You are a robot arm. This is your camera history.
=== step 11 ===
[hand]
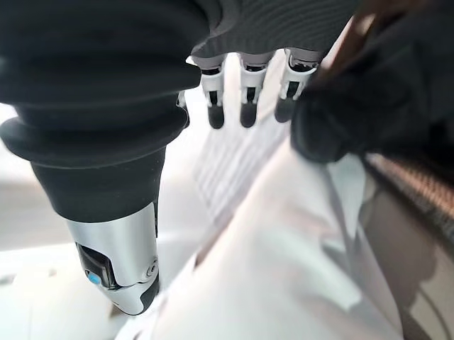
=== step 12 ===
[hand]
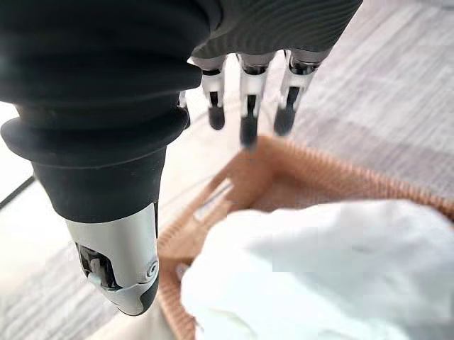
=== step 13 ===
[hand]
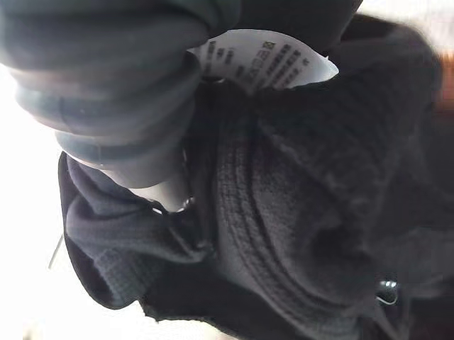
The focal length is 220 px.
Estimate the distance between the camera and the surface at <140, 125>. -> 6.0 cm
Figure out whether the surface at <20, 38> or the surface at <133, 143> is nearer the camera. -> the surface at <20, 38>
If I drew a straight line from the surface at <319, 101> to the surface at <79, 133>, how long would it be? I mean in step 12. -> 58.8 cm
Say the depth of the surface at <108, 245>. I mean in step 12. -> 9.1 cm
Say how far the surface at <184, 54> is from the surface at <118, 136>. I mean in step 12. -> 3.1 cm
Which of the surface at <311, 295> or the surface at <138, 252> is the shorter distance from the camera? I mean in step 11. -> the surface at <138, 252>
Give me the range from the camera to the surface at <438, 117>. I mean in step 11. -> 25.1 cm
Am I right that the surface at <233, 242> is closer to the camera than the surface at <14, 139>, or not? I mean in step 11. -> no
